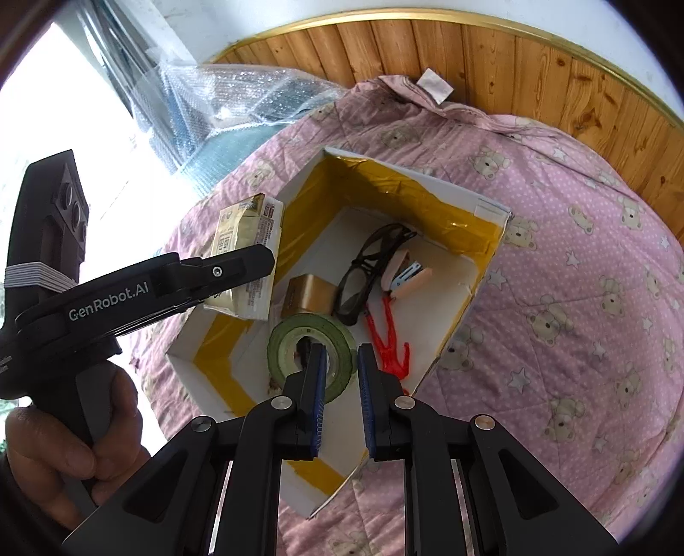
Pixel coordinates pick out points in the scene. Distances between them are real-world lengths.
Question: Can you measure the point at x=175, y=393 to the point at x=416, y=426?
Answer: In the real scene, the point at x=175, y=393 and the point at x=416, y=426 are separated by 0.437 m, point to point.

Question: Please determine how far apart the point at x=119, y=261 and the point at x=210, y=214 are.
Answer: A string stretched from the point at x=119, y=261 to the point at x=210, y=214 would measure 0.457 m.

Question: Work out how far the point at x=535, y=232 is from the camera's viewpoint.
Answer: Measured from the camera, the point at x=535, y=232 is 0.284 m away.

Question: how far the point at x=378, y=267 from the point at x=467, y=141
Answer: The actual distance between the point at x=378, y=267 and the point at x=467, y=141 is close to 0.278 m.

Question: How much farther away does the point at x=175, y=393 sit than the point at x=416, y=426?
Answer: Measured from the camera, the point at x=175, y=393 sits behind the point at x=416, y=426 by 0.286 m.

